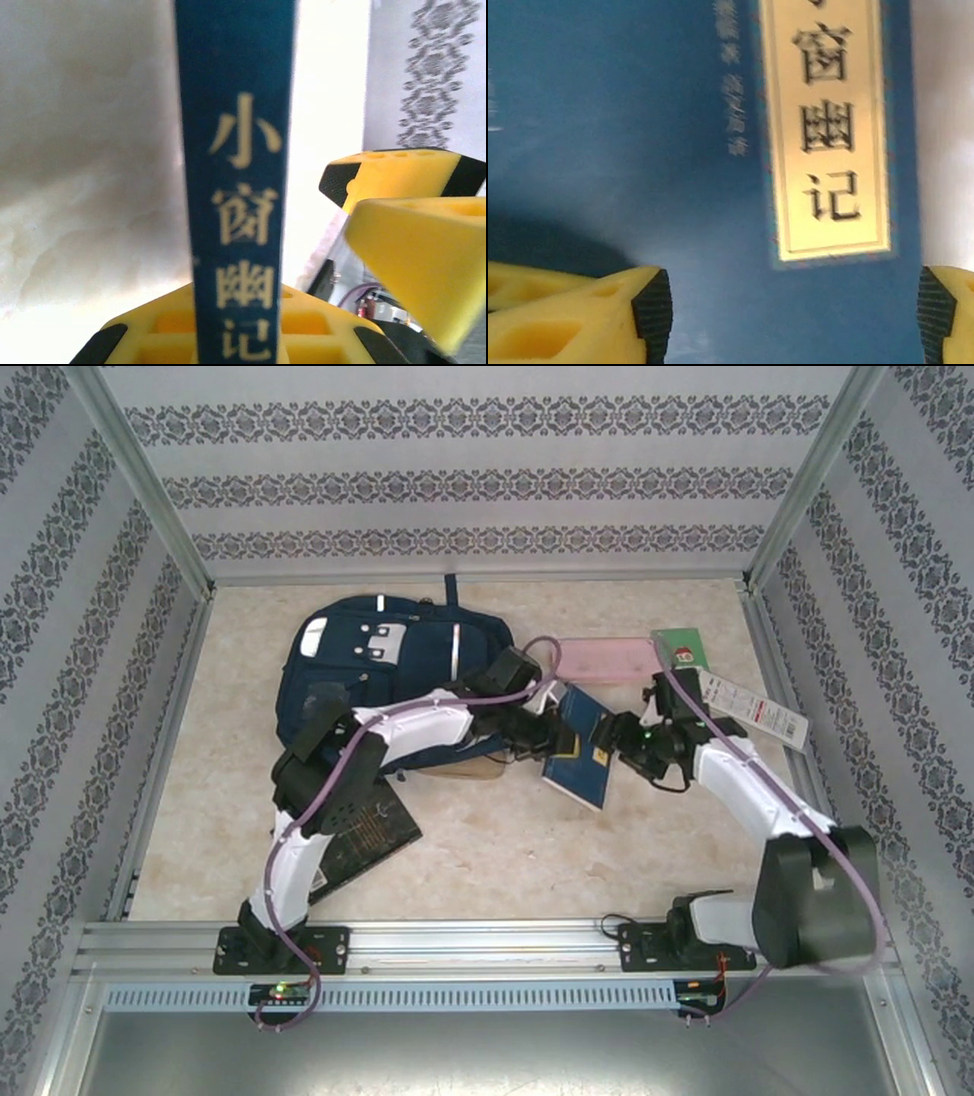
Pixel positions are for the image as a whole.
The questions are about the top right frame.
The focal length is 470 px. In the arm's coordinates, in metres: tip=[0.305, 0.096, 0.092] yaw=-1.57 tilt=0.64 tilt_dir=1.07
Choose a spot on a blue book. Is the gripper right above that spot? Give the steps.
Blue book: pixel (650, 121)
Spot straight below the gripper: (861, 234)
Gap right in the picture ~ -0.041 m
Gap up in the picture ~ 0.030 m
Picture right, in the arm's axes = (cos(yaw), sin(yaw)) = (cos(-1.57), sin(-1.57)) = (0.001, -1.000)
Picture up, in the arm's axes = (-sin(yaw), cos(yaw)) = (1.000, 0.001)
Move = gap right * picture right + gap up * picture up = -0.041 * (0.001, -1.000) + 0.030 * (1.000, 0.001) = (0.030, 0.041) m
New position = tip + move = (0.305, 0.096) + (0.030, 0.041) = (0.335, 0.137) m
Distance to move = sqrt(0.030**2 + 0.041**2) = 0.051 m
Lined up (within 0.02 m)? 0.051 >= 0.02, so no
